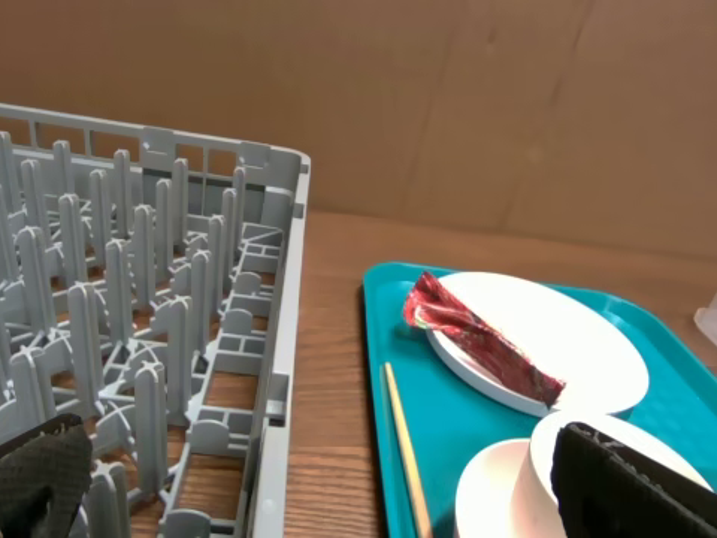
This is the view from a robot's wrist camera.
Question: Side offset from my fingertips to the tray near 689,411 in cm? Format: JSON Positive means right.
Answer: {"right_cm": 29.5}

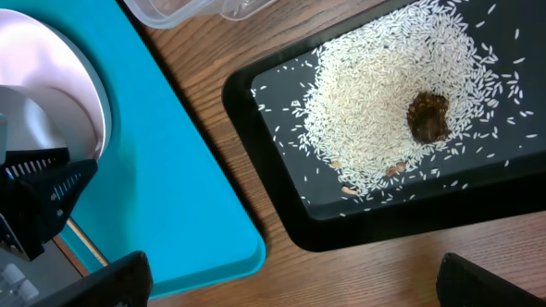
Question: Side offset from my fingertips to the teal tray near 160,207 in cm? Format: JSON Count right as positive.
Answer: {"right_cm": -16.9}

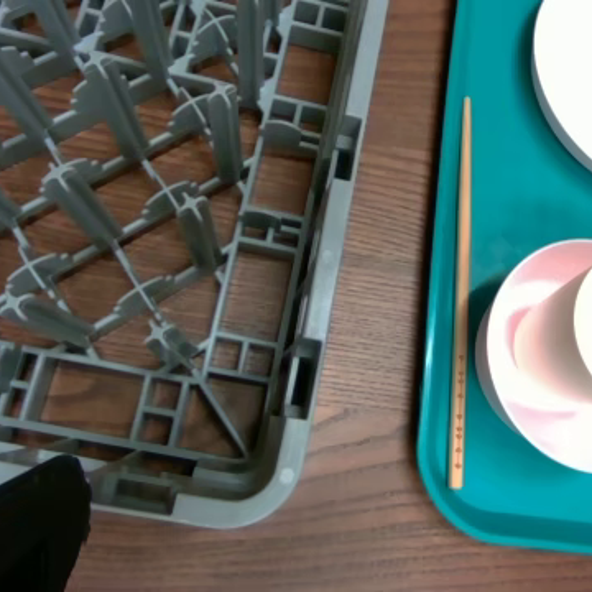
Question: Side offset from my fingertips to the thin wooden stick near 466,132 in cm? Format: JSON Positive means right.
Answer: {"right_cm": 7.6}

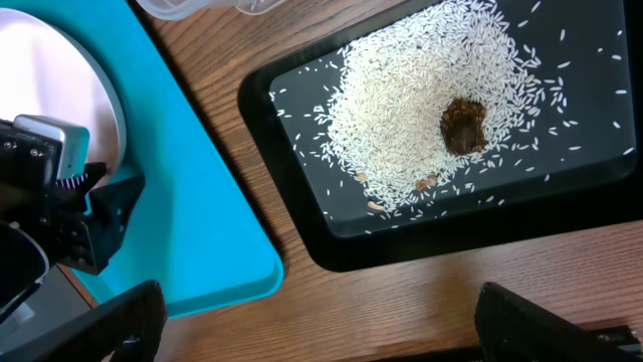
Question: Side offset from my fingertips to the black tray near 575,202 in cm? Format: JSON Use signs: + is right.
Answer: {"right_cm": 20.0}

